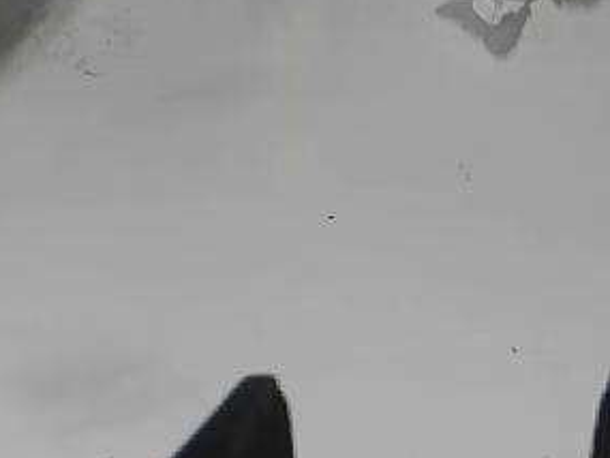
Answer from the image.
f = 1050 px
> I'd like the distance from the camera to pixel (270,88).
Depth: 0.500 m.
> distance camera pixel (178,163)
0.473 m or so.
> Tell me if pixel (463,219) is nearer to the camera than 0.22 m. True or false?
False.
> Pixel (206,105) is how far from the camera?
The camera is 0.496 m from pixel (206,105).
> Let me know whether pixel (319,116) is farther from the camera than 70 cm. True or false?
False.
